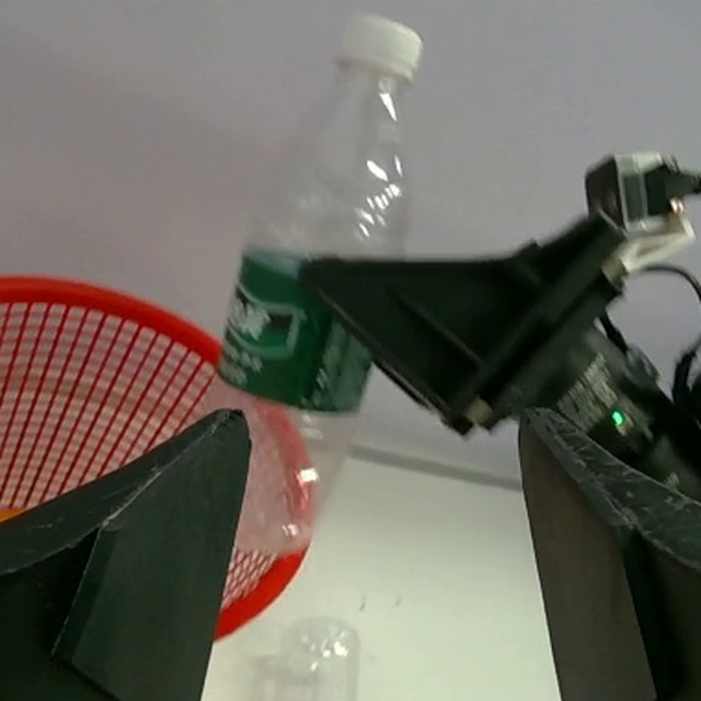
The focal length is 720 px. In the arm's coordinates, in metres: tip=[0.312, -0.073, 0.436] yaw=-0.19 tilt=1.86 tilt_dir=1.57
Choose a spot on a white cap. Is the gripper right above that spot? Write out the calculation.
White cap: at (380, 45)
Going straight down, the gripper lands: below the picture
Error right in the picture ≈ -0.028 m
Error up in the picture ≈ 0.184 m
Picture right, in the arm's axes = (cos(yaw), sin(yaw)) = (cos(-0.19), sin(-0.19)) = (0.982, -0.189)
Picture up, in the arm's axes = (-sin(yaw), cos(yaw)) = (0.189, 0.982)
Move = error right × picture right + error up × picture up = -0.028 × (0.982, -0.189) + 0.184 × (0.189, 0.982) = (0.007, 0.186) m
Target = tip + move = (0.312, -0.073) + (0.007, 0.186) = (0.319, 0.113) m
Length of the move = √(0.007² + 0.186²) = 0.186 m
Lined up (within 0.02 m)? 0.186 ≥ 0.02, so no
